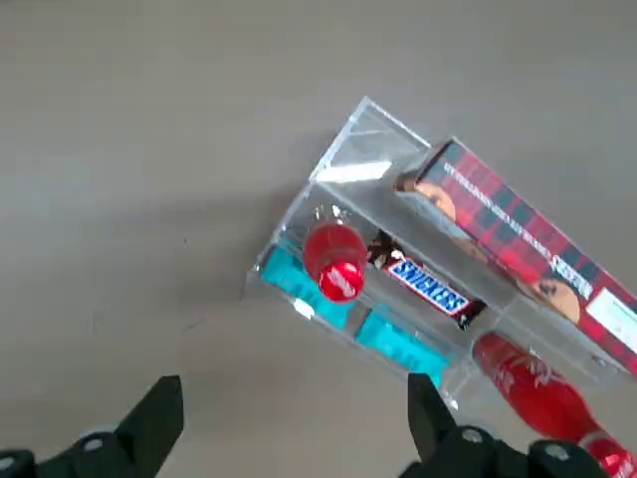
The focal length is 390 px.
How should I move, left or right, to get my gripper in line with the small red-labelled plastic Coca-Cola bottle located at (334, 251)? right
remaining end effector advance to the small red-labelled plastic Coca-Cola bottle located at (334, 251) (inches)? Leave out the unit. 3.6
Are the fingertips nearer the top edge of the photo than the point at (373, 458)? yes
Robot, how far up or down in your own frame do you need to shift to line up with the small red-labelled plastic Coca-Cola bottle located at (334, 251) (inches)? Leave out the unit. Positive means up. 1.5
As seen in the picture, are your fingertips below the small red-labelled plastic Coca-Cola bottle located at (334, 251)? yes
